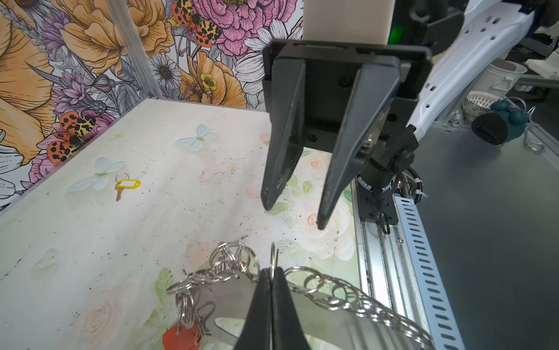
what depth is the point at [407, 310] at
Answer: About 296 millimeters.
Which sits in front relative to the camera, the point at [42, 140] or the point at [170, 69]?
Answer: The point at [42, 140].
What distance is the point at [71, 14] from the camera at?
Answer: About 503 millimeters.
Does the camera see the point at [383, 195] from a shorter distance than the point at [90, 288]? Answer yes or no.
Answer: No.
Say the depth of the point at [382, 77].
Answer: About 97 millimeters.
